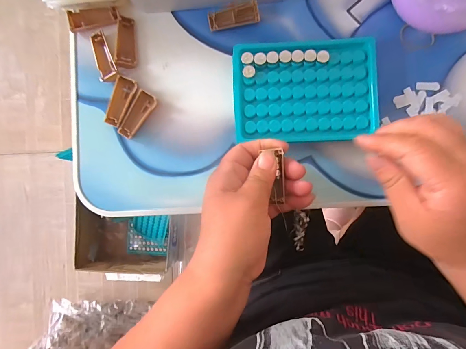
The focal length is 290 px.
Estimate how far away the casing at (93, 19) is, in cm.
30.0
